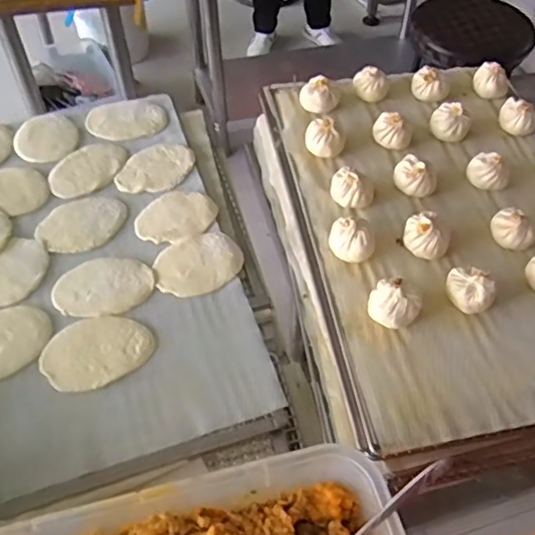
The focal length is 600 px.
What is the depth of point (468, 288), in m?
0.66
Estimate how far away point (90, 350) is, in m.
0.67
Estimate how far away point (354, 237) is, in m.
0.70
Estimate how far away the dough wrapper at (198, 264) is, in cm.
76.5
